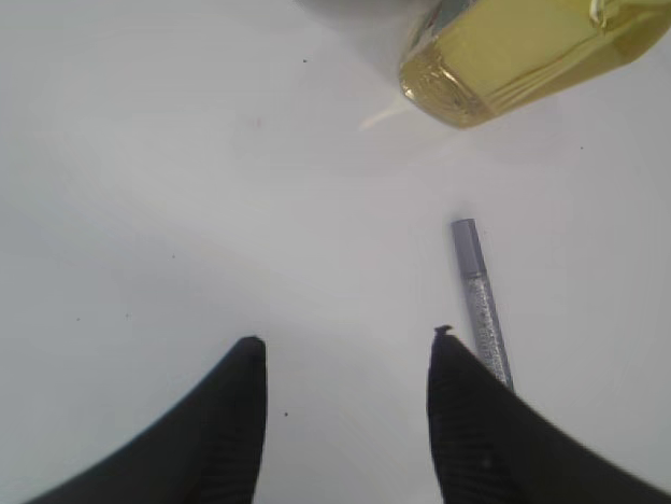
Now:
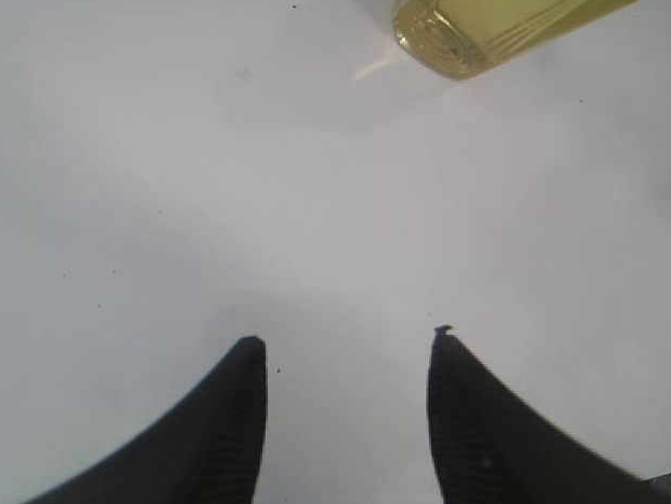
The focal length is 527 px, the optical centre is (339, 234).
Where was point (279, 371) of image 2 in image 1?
[286, 414]
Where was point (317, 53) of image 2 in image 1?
[326, 104]
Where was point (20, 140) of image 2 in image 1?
[40, 187]
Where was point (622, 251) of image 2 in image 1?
[627, 296]
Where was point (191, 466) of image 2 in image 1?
on the gripper
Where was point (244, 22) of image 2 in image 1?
[256, 75]
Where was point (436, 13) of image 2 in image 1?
[440, 68]
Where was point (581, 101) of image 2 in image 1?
[581, 149]
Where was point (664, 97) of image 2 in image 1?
[663, 145]
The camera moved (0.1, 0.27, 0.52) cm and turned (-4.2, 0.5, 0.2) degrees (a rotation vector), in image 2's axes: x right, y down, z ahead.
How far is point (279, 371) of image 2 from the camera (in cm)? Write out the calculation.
Same point in image 1: (286, 414)
Lens distortion: small
Without the rotation = (286, 414) rotated by (4.2, -0.5, -0.2) degrees = (283, 372)
Shift in x = 283 − 279 = 4 px, too small to triangulate
Depth ≈ 26.8 cm
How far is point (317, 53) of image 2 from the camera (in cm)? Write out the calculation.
Same point in image 1: (326, 104)
Lens distortion: small
Without the rotation = (326, 104) rotated by (4.2, -0.5, -0.2) degrees = (321, 62)
Shift in y = 62 − 53 = 9 px, too small to triangulate
Depth ≈ 26.9 cm
